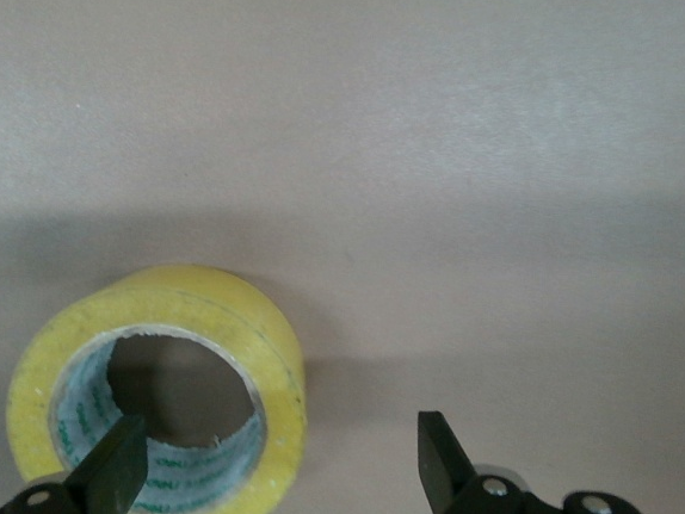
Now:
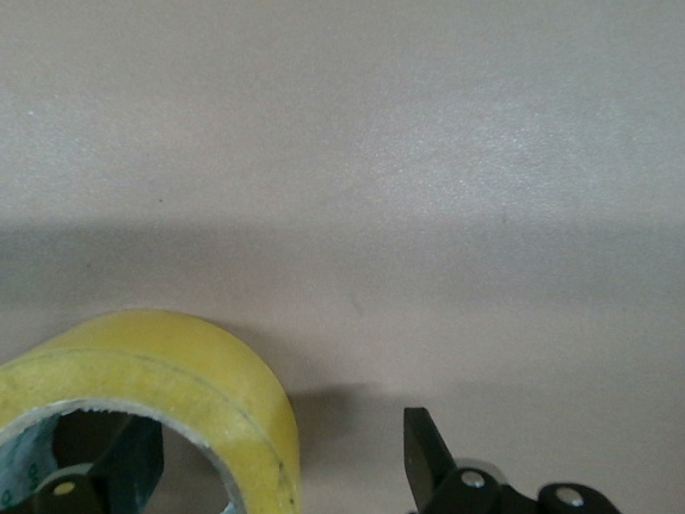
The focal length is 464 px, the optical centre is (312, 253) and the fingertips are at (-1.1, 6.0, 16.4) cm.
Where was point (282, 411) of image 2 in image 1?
[289, 337]
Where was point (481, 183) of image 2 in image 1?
[449, 152]
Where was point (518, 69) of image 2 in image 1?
[478, 55]
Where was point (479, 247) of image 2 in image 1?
[448, 205]
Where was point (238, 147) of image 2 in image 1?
[247, 128]
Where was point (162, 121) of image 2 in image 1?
[185, 108]
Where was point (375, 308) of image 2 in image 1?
[364, 258]
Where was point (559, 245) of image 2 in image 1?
[514, 201]
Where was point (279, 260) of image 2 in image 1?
[284, 220]
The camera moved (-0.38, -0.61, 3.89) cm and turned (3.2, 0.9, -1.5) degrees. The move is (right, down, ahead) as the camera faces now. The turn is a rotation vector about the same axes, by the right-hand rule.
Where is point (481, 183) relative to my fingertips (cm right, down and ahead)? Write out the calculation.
Same point in image 1: (449, 152)
Lens distortion: small
With the camera's turn undone = (449, 152) rotated by (-3.2, -0.9, 1.5) degrees = (442, 183)
Parallax in x = 442 − 481 = -39 px
Pixels from centre = 442 − 312 = 130 px
Depth = (focal length × move right − pixels from centre × move ahead) / parallax = (464 × (-0.38) − 130 × 3.89) / (-39) = (-176.32 − 505.7) / (-39) = -682.02 / (-39) = 17.5 cm
Right of the camera = (x − centre x) × depth / focal length = (481 − 312) × 17.5 / 464 = 6.4 cm
Down from the camera = (y − centre y) × depth / focal length = (183 − 253) × 17.5 / 464 = -2.6 cm
Offset = (right, down, depth) − fingertips = (6.4, -2.6, 17.5) − (-1.1, 6.0, 16.4) = (7.5, -8.6, 1.1) cm
Between the fingers? no
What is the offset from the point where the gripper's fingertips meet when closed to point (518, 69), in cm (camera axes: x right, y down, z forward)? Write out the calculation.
Same point in image 1: (478, 55)
Lens distortion: small
With the camera's turn undone = (478, 55) rotated by (-3.2, -0.9, 1.5) degrees = (471, 90)
Parallax in x = 471 − 518 = -47 px
Pixels from centre = 471 − 312 = 159 px
Depth = (focal length × move right − pixels from centre × move ahead) / parallax = (464 × (-0.38) − 159 × 3.89) / (-47) = (-176.32 − 618.51) / (-47) = -794.83 / (-47) = 16.9 cm
Right of the camera = (x − centre x) × depth / focal length = (518 − 312) × 16.9 / 464 = 7.5 cm
Down from the camera = (y − centre y) × depth / focal length = (69 − 253) × 16.9 / 464 = -6.7 cm
Offset = (right, down, depth) − fingertips = (7.5, -6.7, 16.9) − (-1.1, 6.0, 16.4) = (8.6, -12.7, 0.5) cm
Between the fingers? no
